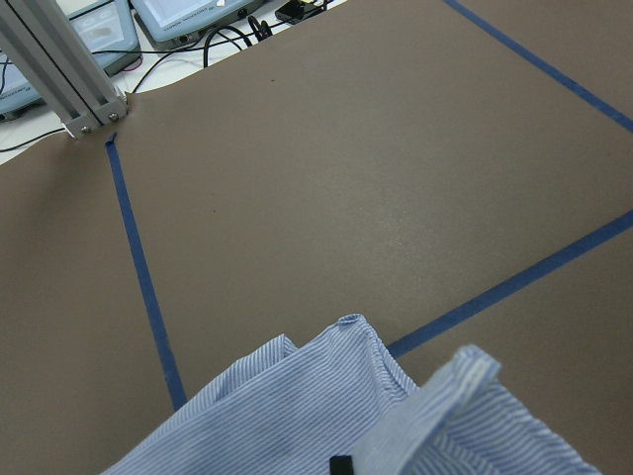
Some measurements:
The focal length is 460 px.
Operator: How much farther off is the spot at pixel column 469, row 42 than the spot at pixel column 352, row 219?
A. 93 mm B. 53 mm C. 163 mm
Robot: A.
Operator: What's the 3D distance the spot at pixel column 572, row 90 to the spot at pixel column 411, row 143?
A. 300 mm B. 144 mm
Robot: B.
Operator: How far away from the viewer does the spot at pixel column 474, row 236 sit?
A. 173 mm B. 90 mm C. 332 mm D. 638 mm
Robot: C.
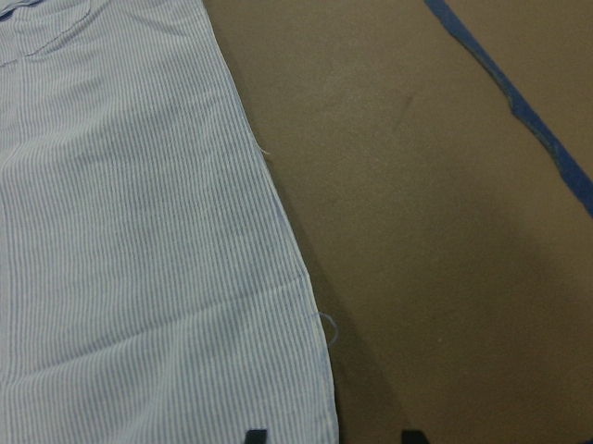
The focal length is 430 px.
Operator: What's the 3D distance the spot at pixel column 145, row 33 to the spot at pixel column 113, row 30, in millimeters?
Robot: 28 mm
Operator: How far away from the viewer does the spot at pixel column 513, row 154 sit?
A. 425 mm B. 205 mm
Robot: B.
